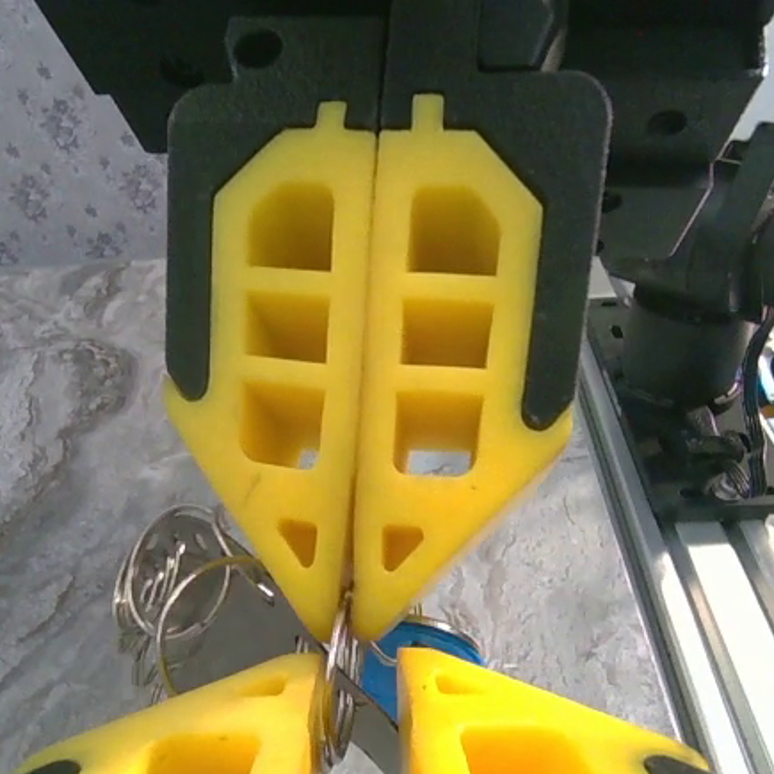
<question>As viewed from the wrist camera, by how much is the metal strip located at (707, 728) above or below the gripper's line? Roughly is fine.</question>
<answer>Down by 14 centimeters</answer>
<question>how far ahead of the gripper tips is the metal strip located at (707, 728) along its axis
Roughly is fine.</question>
<answer>About 12 centimeters</answer>
<question>For the metal strip located at (707, 728), what's the left/right correction for the gripper? Roughly is fine.</question>
<answer>Right by 13 centimeters</answer>
